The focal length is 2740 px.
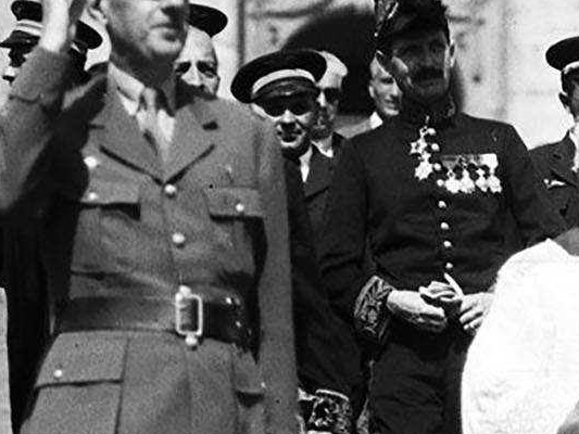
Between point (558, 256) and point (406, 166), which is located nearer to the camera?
point (558, 256)

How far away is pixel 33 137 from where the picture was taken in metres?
6.77

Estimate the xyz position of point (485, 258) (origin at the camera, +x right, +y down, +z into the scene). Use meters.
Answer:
(0.68, 0.15, 9.51)

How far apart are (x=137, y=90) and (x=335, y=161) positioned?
3.24m

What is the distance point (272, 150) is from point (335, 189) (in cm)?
236

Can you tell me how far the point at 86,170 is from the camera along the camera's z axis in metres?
7.05

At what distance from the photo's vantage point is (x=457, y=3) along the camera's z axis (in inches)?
761

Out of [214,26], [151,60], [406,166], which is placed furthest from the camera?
[214,26]

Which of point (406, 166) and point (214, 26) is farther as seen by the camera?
point (214, 26)

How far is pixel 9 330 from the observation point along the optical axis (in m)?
7.36

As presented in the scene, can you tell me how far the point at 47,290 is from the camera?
7.13 meters

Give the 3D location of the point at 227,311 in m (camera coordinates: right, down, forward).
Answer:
(-0.16, 0.24, 7.05)

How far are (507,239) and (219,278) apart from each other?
108 inches

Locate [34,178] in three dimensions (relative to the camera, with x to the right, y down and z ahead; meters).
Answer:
(-0.63, -0.10, 6.82)

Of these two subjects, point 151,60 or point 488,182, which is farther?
point 488,182

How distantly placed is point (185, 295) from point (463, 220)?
2.70 metres

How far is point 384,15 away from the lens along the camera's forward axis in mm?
9649

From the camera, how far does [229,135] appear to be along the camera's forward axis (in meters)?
7.25

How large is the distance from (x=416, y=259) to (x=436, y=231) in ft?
0.39

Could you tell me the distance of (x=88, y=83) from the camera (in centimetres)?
715

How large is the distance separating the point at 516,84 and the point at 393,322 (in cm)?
956

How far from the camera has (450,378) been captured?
9370 millimetres

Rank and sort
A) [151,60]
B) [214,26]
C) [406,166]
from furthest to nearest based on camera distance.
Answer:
[214,26] → [406,166] → [151,60]
